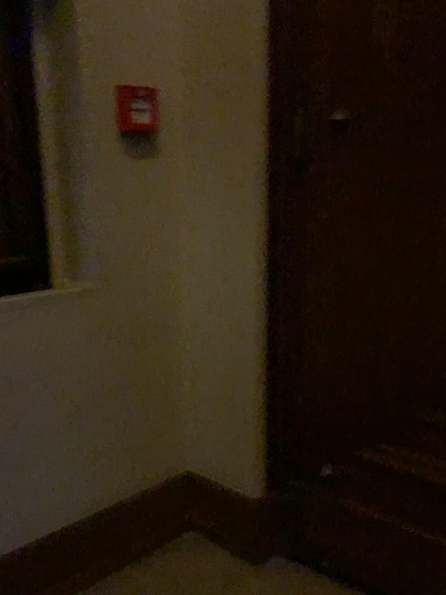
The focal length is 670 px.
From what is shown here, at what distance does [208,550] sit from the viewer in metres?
2.33

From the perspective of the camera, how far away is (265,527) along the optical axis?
2273 mm

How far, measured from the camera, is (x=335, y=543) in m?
2.16

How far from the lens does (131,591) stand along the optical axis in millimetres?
2120

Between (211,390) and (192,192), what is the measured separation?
0.69 m

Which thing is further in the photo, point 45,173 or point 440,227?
point 45,173

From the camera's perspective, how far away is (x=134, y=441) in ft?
7.49

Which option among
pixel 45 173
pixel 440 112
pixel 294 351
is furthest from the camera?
pixel 294 351

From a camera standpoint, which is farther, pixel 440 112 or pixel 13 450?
pixel 13 450

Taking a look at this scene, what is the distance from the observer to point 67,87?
6.66 ft

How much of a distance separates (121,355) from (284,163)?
80 centimetres

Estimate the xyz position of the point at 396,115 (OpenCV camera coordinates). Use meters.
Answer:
(0.46, -0.49, 1.81)

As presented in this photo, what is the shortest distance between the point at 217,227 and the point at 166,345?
45 centimetres

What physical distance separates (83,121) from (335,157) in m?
0.76

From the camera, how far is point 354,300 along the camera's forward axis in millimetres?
1989

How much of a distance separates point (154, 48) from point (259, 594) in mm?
1736

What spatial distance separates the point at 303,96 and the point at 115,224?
26.9 inches

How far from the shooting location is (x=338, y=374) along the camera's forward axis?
81.3 inches

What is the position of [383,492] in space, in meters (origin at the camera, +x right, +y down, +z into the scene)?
(0.48, 0.59, 2.01)

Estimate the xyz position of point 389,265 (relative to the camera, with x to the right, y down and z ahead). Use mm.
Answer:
(470, -89, 1893)

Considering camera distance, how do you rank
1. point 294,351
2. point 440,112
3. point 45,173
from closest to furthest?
point 440,112
point 45,173
point 294,351

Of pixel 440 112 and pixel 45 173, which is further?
pixel 45 173

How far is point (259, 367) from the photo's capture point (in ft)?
7.23
